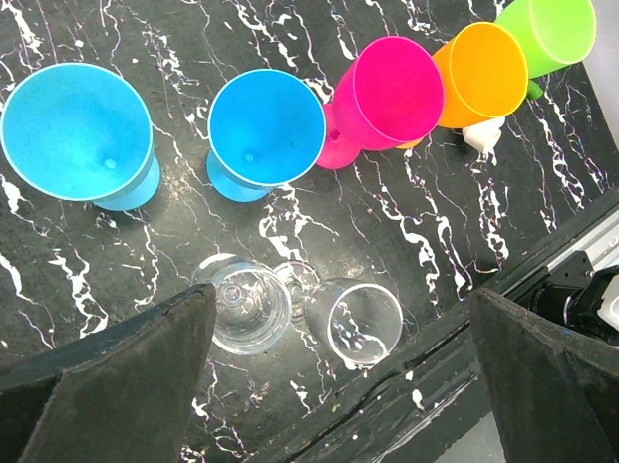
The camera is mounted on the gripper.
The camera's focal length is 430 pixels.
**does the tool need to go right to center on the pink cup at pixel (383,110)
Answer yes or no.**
yes

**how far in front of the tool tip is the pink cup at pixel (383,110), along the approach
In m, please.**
0.280 metres

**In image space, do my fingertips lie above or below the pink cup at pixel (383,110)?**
below

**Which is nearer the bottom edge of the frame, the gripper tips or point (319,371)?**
point (319,371)

